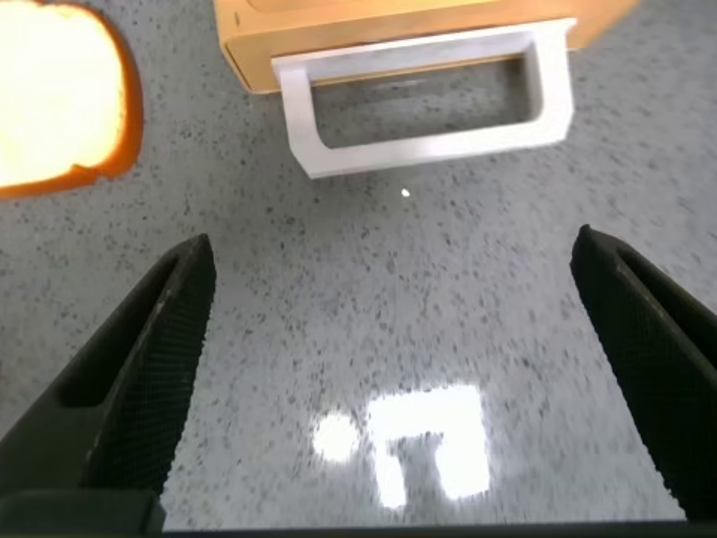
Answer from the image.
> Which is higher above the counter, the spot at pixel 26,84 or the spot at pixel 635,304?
It's the spot at pixel 635,304.
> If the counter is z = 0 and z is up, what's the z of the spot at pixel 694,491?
It's 209 mm up.
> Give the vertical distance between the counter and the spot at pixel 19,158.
Its height is 20 mm.
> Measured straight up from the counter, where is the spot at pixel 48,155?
Its height is 20 mm.
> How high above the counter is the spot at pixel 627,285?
Its height is 192 mm.
